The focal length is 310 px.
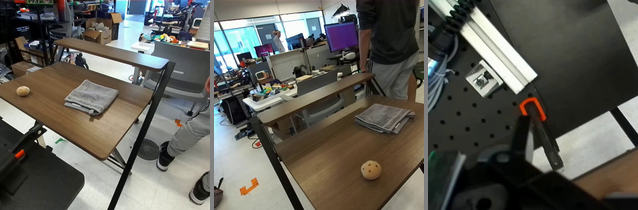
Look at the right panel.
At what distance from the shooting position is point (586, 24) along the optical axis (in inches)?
17.22

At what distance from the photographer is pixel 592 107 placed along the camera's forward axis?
1.511 feet

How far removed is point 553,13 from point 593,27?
0.199ft

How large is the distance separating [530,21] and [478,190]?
0.357 m

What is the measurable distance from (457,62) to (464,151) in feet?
0.424

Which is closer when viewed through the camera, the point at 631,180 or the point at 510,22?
the point at 510,22

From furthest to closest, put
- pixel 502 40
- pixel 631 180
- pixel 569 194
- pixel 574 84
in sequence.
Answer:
pixel 631 180 → pixel 574 84 → pixel 502 40 → pixel 569 194

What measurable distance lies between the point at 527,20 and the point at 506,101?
119 millimetres

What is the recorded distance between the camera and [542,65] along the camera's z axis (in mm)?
448

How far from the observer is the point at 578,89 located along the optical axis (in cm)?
45.5

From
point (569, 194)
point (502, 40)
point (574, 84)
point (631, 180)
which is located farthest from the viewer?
point (631, 180)

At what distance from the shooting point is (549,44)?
0.443m

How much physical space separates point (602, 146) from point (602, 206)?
4.141ft

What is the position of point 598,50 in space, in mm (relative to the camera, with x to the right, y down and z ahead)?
(95, -79, 443)

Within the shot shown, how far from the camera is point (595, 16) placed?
43.5 cm

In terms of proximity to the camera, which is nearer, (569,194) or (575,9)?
(569,194)

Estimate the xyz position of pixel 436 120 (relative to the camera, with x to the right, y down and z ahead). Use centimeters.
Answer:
(-13.5, 2.1, 46.1)

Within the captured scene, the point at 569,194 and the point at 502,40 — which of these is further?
the point at 502,40

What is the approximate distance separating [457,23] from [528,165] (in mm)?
306

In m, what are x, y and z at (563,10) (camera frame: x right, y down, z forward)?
(0.044, -0.134, 0.435)

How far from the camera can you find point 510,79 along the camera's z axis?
0.411 meters

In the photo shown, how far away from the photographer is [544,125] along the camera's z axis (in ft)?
1.468

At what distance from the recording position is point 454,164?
111 mm
